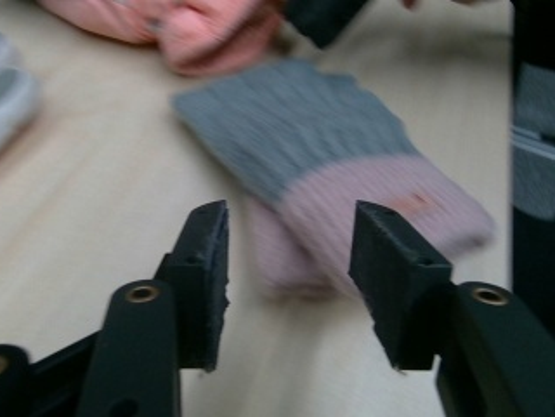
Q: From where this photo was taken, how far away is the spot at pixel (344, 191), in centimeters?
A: Approx. 15.8 cm.
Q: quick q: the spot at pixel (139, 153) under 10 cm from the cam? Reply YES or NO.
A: NO.
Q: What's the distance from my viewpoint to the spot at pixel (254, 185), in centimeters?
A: Approx. 17.6 cm.
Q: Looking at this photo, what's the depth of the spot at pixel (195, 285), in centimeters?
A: Approx. 7.2 cm.
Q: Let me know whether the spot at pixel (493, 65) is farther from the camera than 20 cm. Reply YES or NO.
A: YES.
